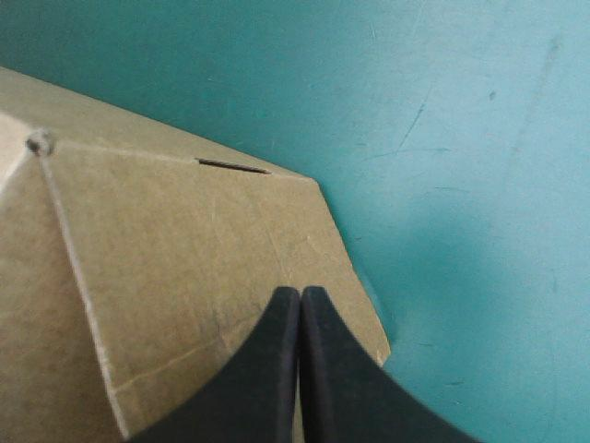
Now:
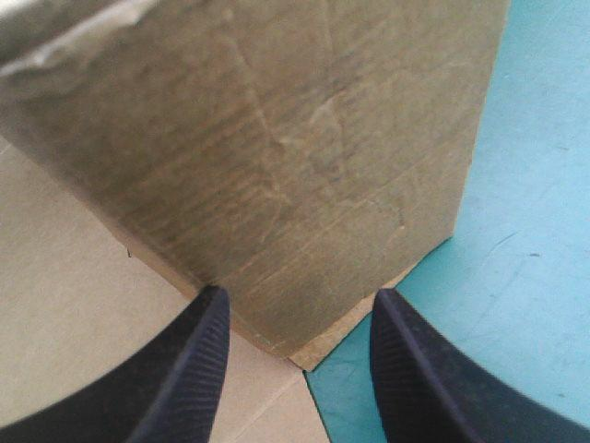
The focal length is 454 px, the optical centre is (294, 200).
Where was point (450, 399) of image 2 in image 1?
on the gripper
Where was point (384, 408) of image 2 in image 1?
on the gripper
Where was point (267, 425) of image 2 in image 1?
hidden
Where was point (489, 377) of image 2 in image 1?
on the gripper
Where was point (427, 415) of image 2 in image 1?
on the gripper
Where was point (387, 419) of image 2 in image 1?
on the gripper
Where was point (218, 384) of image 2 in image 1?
on the gripper
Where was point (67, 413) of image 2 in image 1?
on the gripper
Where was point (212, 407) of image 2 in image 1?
on the gripper
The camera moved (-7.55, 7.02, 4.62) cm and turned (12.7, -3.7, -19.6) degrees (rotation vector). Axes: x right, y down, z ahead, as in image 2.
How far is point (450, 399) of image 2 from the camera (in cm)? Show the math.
Same point in image 1: it moves with the camera, so can't triangulate
Estimated depth ≈ 7.2 cm
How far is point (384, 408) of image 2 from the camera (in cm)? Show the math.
Same point in image 1: it moves with the camera, so can't triangulate
Estimated depth ≈ 10.5 cm
